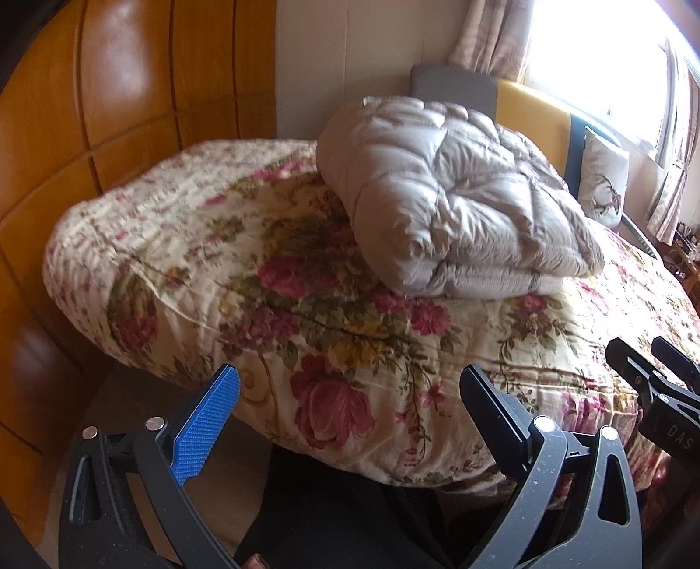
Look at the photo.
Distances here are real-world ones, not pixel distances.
The vector from point 320,184 to point 258,82 has a length of 1231 mm.
In terms of distance to the camera, between point 208,436 and point 135,363 the larger belongs to point 135,363.
Of the two, point 264,361 and point 258,82, the one nearest the camera is point 264,361.
Looking at point 320,184 and point 457,77, the camera sits closer to point 320,184.
The direct distance between point 457,77 and point 208,436 works out to 1335 mm.
